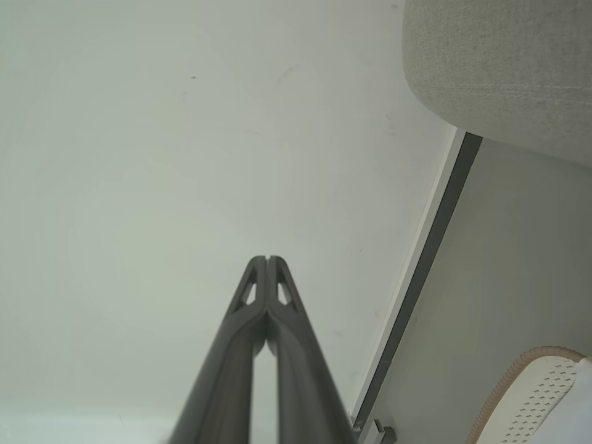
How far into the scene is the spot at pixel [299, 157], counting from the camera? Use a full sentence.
The distance between the lens and the spot at pixel [299, 157] is 62cm.
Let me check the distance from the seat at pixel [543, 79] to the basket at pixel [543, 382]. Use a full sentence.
Taking depth into account, the seat at pixel [543, 79] and the basket at pixel [543, 382] are 36cm apart.
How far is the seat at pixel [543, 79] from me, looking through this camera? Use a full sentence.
The seat at pixel [543, 79] appears at a camera distance of 19cm.
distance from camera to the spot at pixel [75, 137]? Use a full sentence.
Measured from the camera, the spot at pixel [75, 137] is 55cm away.
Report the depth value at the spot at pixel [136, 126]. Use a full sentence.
By my estimate, the spot at pixel [136, 126] is 56cm from the camera.
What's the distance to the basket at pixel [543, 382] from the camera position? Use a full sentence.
The basket at pixel [543, 382] appears at a camera distance of 36cm.
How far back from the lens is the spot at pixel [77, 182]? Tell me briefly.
The spot at pixel [77, 182] is at a depth of 58cm.
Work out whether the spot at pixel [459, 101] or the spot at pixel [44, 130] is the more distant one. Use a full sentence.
Of the two, the spot at pixel [459, 101] and the spot at pixel [44, 130], the farther is the spot at pixel [44, 130].
